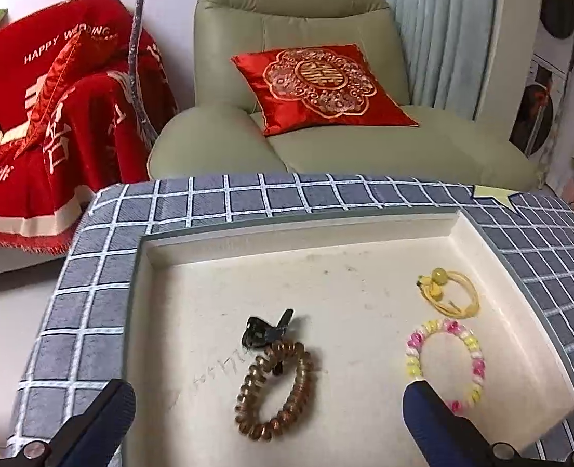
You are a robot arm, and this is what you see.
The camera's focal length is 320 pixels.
Point (395, 404) is at a depth of 16 cm.
Looking through the camera, point (130, 300) is about 18 cm away.
Looking at point (464, 443) and point (266, 379), what sits nearer the lens is point (464, 443).
Point (395, 404) and point (464, 443) are 11 cm apart.
The scene depth at point (405, 358) is 19 cm.
Point (73, 171) lies at roughly 63 cm from the camera.
